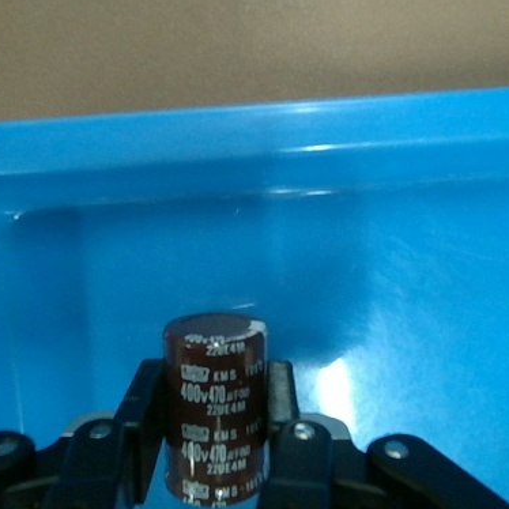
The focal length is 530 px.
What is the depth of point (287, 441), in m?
0.11
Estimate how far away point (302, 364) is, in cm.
16.8
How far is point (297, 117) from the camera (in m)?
0.13
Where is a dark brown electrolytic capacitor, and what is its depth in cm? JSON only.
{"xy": [214, 403], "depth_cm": 13.4}
